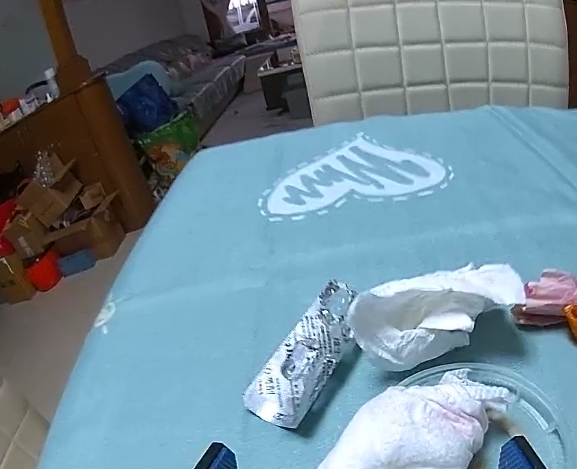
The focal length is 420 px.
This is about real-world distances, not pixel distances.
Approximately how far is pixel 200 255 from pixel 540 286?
0.24m

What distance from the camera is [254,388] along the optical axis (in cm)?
19.3

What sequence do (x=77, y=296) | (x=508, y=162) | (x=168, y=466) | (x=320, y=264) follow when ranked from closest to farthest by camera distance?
(x=168, y=466) → (x=320, y=264) → (x=508, y=162) → (x=77, y=296)

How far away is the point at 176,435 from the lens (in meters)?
0.19

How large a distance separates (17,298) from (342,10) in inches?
91.23

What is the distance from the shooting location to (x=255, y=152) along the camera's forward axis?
488 mm

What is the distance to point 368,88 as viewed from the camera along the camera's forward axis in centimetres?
58.1

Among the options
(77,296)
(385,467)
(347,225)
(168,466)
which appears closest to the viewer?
(385,467)

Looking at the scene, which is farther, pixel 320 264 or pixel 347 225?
pixel 347 225

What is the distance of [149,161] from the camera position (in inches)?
96.82

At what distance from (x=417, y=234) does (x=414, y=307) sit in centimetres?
11.9

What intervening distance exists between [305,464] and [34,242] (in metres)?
2.27

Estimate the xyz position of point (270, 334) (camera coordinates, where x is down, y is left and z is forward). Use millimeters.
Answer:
(56, 11, 236)

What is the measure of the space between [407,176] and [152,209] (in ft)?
6.97

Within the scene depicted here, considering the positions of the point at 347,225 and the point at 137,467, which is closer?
the point at 137,467

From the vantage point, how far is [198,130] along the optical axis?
300.6cm

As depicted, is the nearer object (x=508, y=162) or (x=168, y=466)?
(x=168, y=466)

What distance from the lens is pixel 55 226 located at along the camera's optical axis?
2.02m

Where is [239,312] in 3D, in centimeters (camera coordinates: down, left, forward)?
(4.7, 3.1, 26.0)

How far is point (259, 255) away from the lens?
0.30 m

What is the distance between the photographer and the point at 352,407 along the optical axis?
18.1cm

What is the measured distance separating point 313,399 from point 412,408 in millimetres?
57

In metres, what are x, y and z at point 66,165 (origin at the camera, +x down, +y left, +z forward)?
(-0.411, 1.152, 1.968)
